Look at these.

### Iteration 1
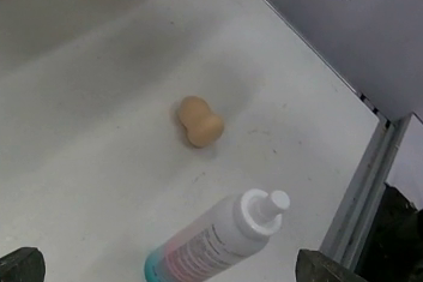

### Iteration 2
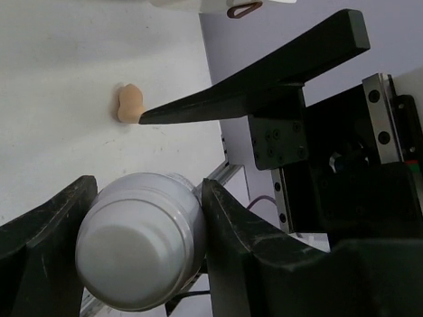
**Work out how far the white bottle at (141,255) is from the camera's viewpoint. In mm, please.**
Estimated at 98mm.

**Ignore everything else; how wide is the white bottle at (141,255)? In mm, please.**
Best guess: 40mm.

